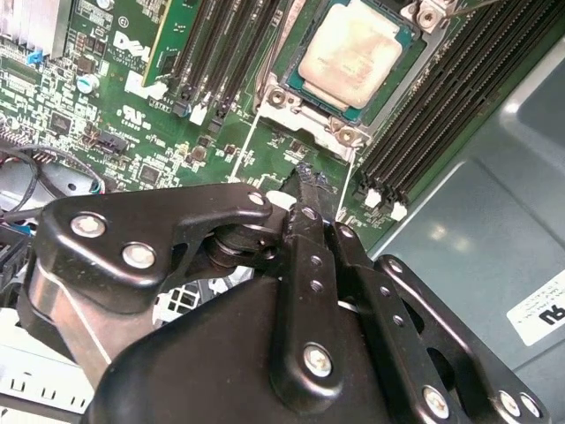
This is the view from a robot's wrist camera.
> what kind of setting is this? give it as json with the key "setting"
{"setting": "inside an open computer case"}
> Pixel 492,138 is it farther from camera than pixel 235,204?
Yes.
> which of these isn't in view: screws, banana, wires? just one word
banana
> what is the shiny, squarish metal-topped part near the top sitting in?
it's sitting in a socket on a green circuit board.
> I'm checking: the point @ 313,116 further than 10cm from the camera?
Yes.
> Pixel 471,183 — depth? Tell me briefly.
The estimated depth of pixel 471,183 from the camera is 20cm.
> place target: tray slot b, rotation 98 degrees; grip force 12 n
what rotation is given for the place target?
the rotation given for the place target is 98 degrees.
